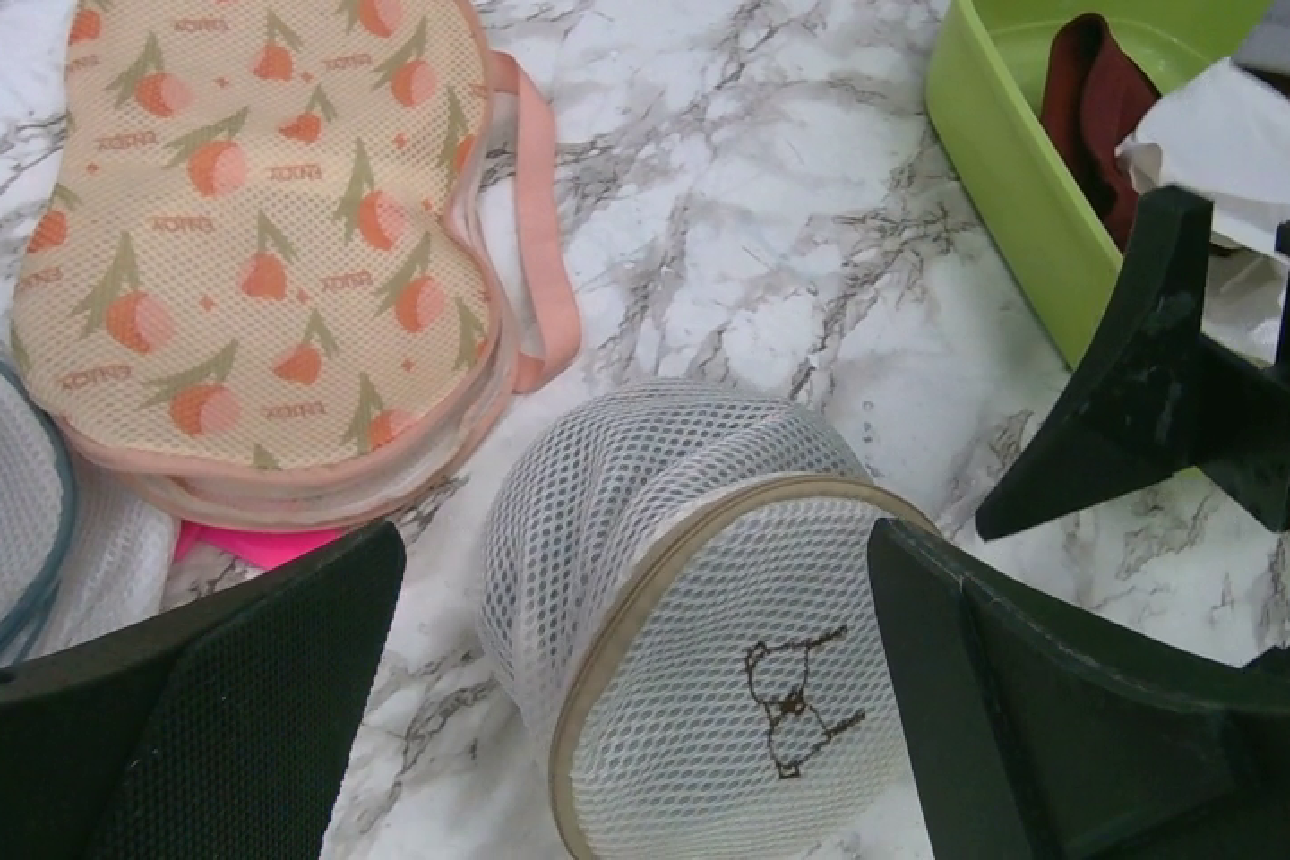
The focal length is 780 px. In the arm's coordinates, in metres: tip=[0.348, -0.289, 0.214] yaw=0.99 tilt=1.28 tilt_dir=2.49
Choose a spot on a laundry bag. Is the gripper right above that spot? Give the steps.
Laundry bag: pixel (271, 357)
Spot straight below the gripper: (564, 627)
Gap right in the image ~ -0.117 m
Gap up in the image ~ 0.112 m
Image right, in the arm's axes = (cos(yaw), sin(yaw)) = (cos(0.99), sin(0.99)) = (0.549, 0.836)
Image up, in the arm's axes = (-sin(yaw), cos(yaw)) = (-0.836, 0.549)
Move = gap right * image right + gap up * image up = -0.117 * (0.549, 0.836) + 0.112 * (-0.836, 0.549) = (-0.158, -0.036) m
Target = tip + move = (0.348, -0.289) + (-0.158, -0.036) = (0.190, -0.325) m
Distance to move = sqrt((-0.158)**2 + (-0.036)**2) = 0.162 m
Lined up (within 0.02 m)? 0.162 >= 0.02, so no
